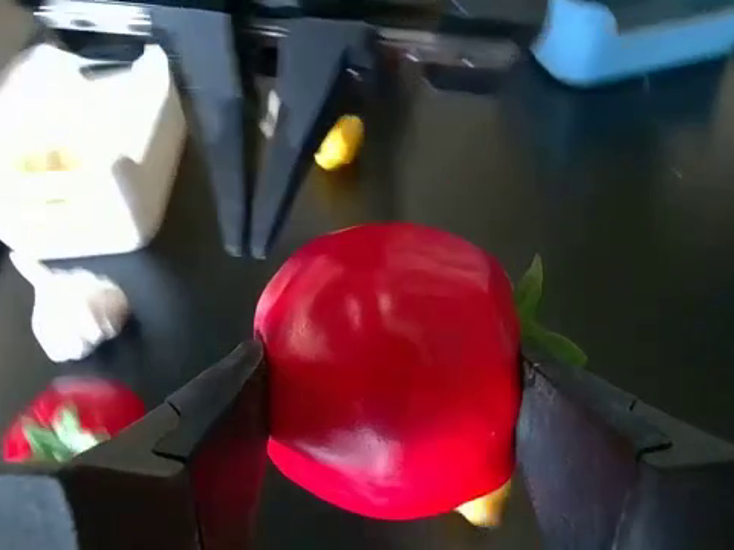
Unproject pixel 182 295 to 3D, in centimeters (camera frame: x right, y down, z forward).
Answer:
(-13.5, 1.5, 35.6)

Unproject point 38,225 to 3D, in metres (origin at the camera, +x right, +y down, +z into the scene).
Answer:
(-0.249, -0.038, 0.361)

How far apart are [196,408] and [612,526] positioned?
59 mm

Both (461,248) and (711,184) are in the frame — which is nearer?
(461,248)

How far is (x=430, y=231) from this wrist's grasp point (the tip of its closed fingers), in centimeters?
3.1

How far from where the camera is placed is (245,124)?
0.552 ft

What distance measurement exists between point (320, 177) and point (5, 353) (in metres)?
0.272

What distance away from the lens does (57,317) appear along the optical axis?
0.998 feet

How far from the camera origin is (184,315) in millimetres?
345

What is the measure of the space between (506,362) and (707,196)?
36.5cm

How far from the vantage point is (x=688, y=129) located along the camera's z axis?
42.1 cm

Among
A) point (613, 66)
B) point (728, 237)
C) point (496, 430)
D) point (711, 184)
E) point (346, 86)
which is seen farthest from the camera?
point (613, 66)

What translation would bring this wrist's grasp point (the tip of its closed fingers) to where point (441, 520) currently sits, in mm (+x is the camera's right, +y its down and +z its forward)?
(33, 104, 141)

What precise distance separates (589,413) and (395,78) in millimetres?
489

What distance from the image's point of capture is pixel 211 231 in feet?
1.295

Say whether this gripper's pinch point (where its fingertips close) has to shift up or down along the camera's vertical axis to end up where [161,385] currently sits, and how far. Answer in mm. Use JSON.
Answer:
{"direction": "down", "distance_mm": 52}

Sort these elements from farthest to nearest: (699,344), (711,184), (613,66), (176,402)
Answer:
(613,66) → (711,184) → (699,344) → (176,402)

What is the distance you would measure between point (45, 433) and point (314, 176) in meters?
0.276

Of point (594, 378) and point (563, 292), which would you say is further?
point (563, 292)

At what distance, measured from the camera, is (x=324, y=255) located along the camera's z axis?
0.104 metres

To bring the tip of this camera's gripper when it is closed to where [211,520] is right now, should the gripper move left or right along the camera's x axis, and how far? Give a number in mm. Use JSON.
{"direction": "left", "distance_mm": 26}

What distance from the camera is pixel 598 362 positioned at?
11.75 inches

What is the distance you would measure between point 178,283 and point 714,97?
0.479 meters

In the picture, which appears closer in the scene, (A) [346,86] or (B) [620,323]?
(A) [346,86]

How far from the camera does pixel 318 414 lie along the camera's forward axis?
95mm

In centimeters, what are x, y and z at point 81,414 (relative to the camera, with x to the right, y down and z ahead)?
(-14.0, 6.8, 23.3)

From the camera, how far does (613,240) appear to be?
1.162 ft
